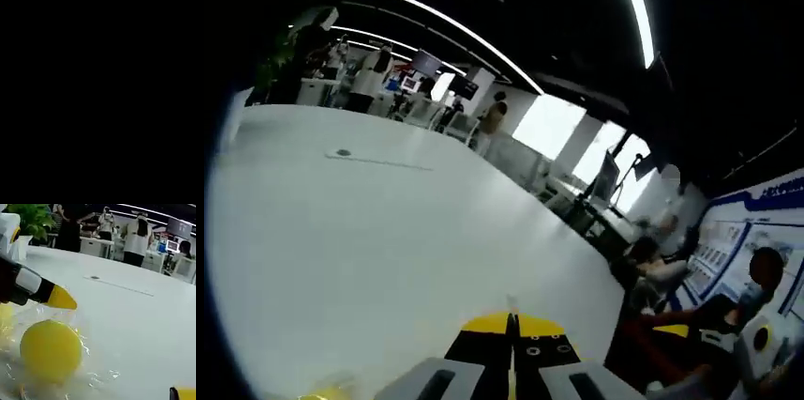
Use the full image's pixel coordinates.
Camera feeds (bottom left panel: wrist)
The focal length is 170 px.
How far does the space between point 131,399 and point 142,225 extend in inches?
105.65

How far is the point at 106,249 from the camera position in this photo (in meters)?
3.37

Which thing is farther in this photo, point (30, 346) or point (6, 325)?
point (6, 325)

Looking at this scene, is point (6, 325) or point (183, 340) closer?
point (6, 325)

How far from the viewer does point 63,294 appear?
219mm

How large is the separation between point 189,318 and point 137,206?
6.14 meters

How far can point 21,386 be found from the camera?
0.633ft

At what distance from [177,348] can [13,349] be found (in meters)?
0.33

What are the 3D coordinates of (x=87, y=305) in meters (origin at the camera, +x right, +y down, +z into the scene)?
(-0.027, 0.010, 0.457)

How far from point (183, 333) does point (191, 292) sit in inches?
22.71

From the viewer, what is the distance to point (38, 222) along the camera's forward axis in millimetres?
759

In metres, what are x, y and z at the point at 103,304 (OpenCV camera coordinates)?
(0.015, 0.006, 0.484)

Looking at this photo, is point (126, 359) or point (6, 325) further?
point (126, 359)

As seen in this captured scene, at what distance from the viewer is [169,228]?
2837 mm

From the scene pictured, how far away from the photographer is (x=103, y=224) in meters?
3.88

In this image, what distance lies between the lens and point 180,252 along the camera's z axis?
259.0 cm

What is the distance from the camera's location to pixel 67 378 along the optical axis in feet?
0.72
